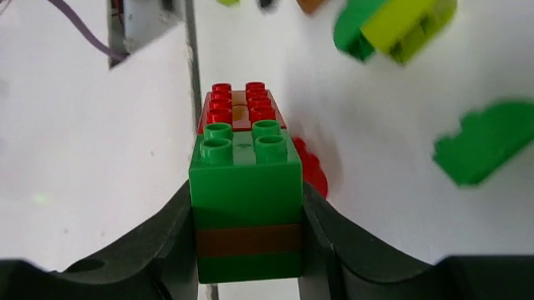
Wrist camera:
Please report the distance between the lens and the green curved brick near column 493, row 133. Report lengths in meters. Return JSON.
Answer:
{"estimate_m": 0.168}
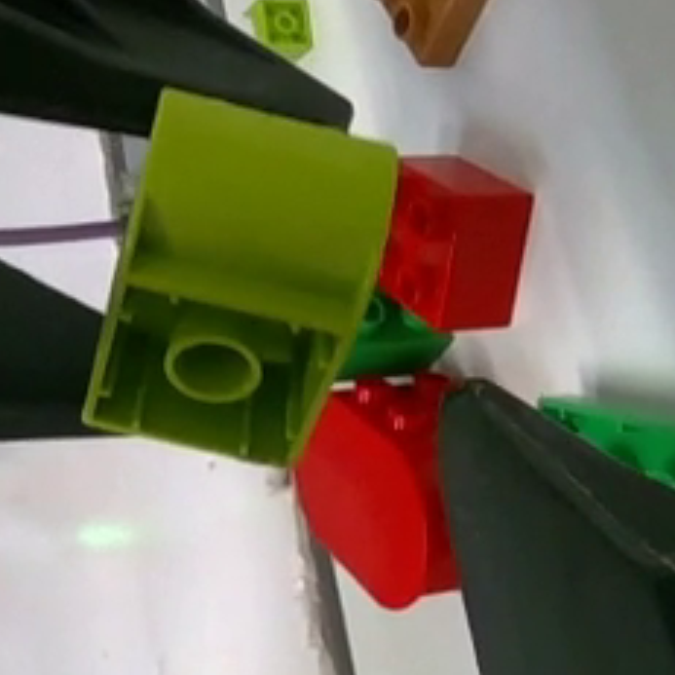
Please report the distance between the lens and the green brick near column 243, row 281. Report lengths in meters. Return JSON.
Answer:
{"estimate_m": 0.147}
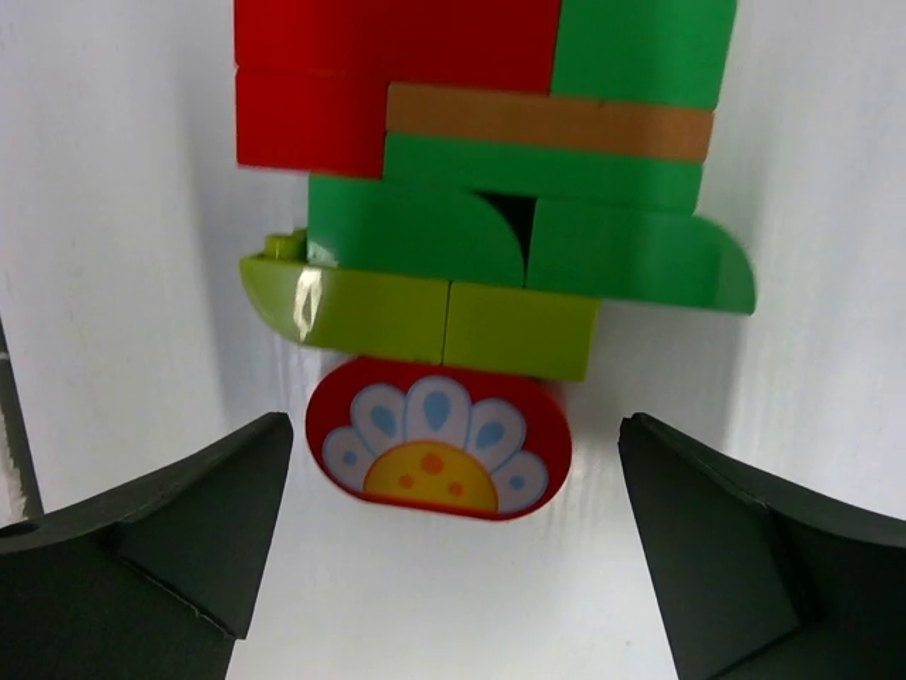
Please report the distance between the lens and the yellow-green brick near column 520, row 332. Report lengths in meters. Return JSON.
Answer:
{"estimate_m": 0.118}
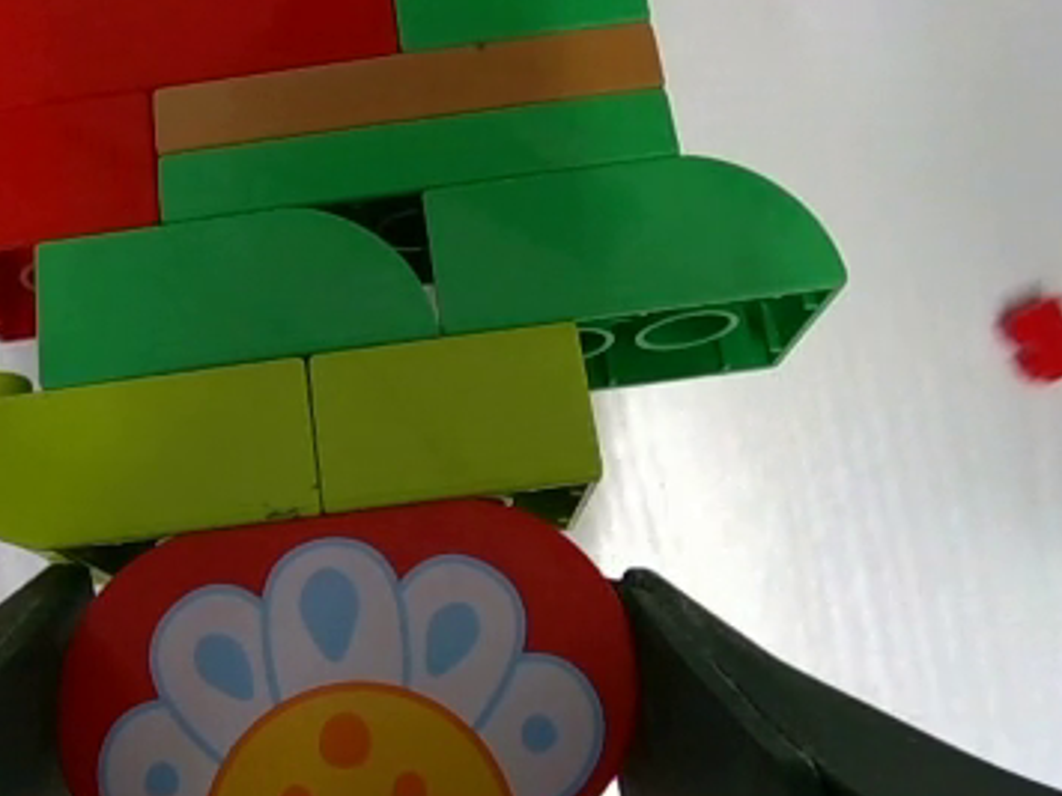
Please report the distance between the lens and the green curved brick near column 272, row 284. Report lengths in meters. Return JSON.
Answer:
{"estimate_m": 0.137}
